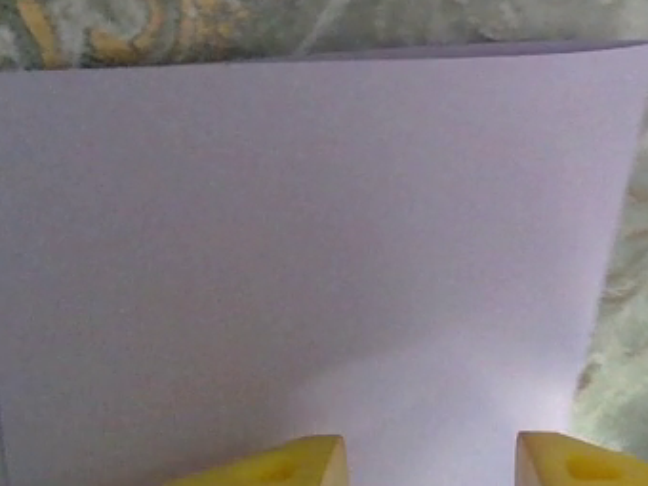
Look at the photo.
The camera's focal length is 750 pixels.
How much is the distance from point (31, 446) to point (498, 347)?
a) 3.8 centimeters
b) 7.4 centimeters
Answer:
b
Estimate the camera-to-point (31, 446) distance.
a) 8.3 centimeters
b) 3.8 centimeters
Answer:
a
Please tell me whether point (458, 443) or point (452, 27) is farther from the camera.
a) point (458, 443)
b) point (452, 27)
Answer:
a
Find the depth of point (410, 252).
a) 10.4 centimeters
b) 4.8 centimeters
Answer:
a
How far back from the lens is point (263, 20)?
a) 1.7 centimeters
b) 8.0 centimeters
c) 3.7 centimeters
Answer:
b
